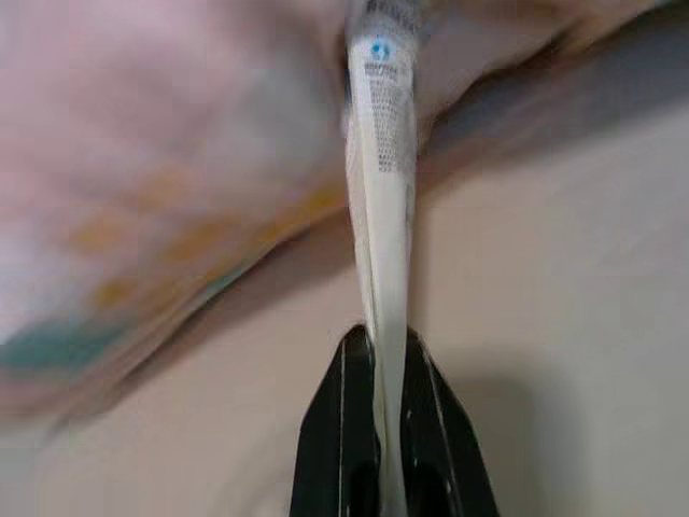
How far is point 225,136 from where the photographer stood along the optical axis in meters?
0.13

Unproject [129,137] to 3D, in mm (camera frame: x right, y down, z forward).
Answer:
(-58, -32, 117)

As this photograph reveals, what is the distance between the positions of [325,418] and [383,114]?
7.2 cm

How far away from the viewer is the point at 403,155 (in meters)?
0.11

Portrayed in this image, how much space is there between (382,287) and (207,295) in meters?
0.11

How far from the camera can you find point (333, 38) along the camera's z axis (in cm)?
11.3

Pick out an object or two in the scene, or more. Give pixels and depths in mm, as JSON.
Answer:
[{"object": "thin white printed wrapper", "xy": [387, 162], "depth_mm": 105}]

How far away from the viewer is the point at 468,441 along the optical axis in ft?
0.24

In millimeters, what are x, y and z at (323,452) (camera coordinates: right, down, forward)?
(-4, 31, 70)

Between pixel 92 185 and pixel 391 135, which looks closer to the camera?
pixel 391 135

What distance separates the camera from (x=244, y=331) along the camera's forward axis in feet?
0.74

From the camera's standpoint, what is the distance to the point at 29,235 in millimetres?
150

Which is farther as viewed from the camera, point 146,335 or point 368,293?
point 146,335

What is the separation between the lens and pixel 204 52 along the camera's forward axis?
11.0cm

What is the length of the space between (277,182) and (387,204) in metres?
0.06

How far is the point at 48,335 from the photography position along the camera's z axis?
0.18 metres

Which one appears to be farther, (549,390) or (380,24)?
(549,390)

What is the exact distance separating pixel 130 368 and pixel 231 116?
0.629ft
